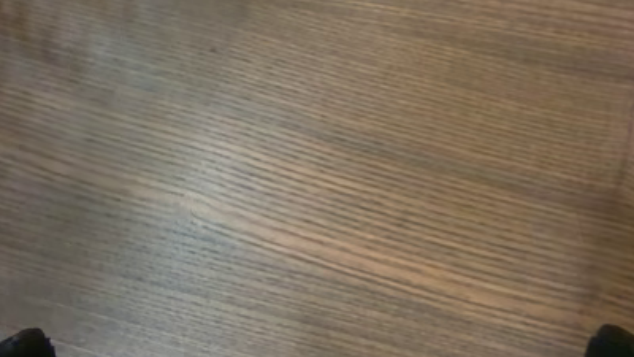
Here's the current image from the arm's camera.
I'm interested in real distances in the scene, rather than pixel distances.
distance the spot at pixel [614, 175] and the spot at pixel [336, 10] Answer: approx. 12.8 cm
Depth to the spot at pixel [501, 56], please. Answer: approx. 20.4 cm
From this vantage point, how far off is the spot at pixel [54, 172]? Answer: approx. 21.7 cm
How far off is the spot at pixel [501, 56] from the spot at pixel [601, 235]? Answer: approx. 7.9 cm
Give the depth of the spot at pixel [614, 175] relative to the camera. Answer: approx. 19.5 cm
Depth of the spot at pixel [267, 273] from the viewer? Answer: approx. 20.4 cm
Estimate the distance from the camera to the spot at pixel [108, 243]. Answer: approx. 21.1 cm
